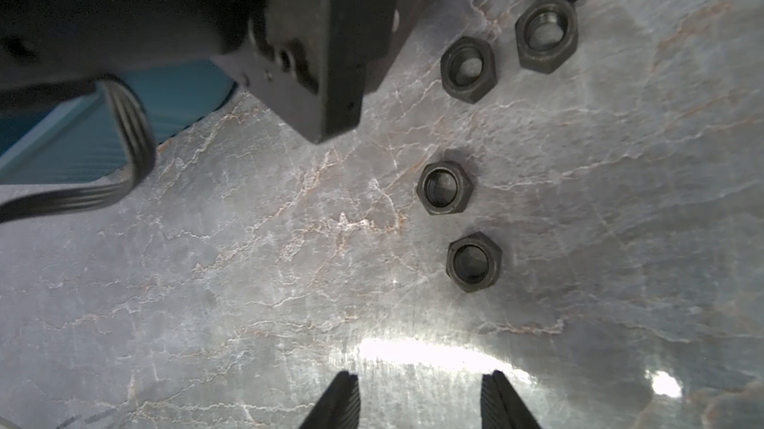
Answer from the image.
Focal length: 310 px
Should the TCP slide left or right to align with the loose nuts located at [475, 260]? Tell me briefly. Easy: right.
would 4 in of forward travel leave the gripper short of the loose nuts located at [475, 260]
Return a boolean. False
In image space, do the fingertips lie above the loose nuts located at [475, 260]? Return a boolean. False.
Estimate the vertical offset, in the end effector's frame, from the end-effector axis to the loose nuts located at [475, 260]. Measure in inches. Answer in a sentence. It's 0.6 in up.
